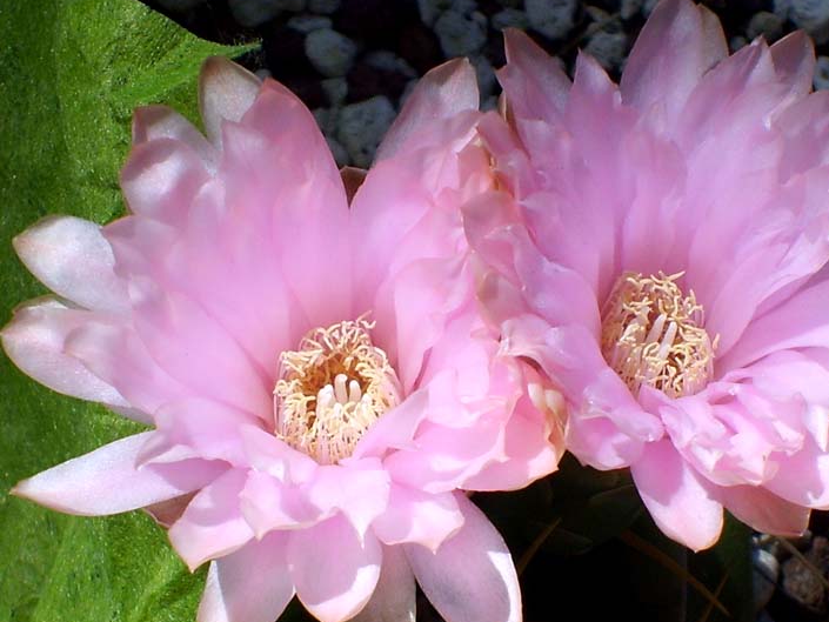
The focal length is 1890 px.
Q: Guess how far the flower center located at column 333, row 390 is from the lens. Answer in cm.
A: about 24 centimetres
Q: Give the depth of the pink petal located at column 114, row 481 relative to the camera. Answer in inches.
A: about 8 inches
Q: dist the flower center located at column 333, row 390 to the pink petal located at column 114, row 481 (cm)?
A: about 4 centimetres
